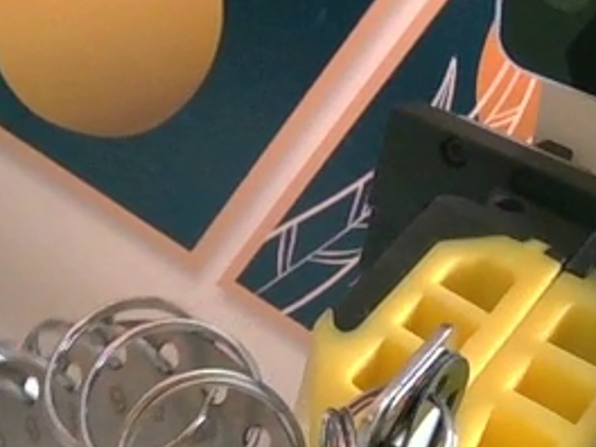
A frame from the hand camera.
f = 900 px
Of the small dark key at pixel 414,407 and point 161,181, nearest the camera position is the small dark key at pixel 414,407.
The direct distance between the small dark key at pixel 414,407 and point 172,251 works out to 61.4 centimeters.
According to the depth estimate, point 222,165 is 69.0 centimeters from the camera.
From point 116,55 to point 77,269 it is 17.5 centimeters.
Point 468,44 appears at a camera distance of 64.9 centimeters.
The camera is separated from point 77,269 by 72.0 centimeters.
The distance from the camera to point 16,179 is 69.7 centimeters.
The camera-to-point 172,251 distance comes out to 71.5 centimeters.
